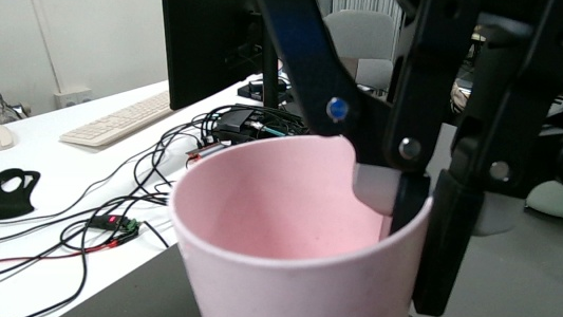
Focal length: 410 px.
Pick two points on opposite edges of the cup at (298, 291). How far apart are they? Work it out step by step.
Real span ~ 5.8 cm
Edge pixels: (193, 291), (411, 291)
Span in the image = 411 - 193 = 218 px
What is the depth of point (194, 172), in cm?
12.0
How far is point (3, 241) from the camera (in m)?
0.71
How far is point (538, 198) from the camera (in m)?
0.92
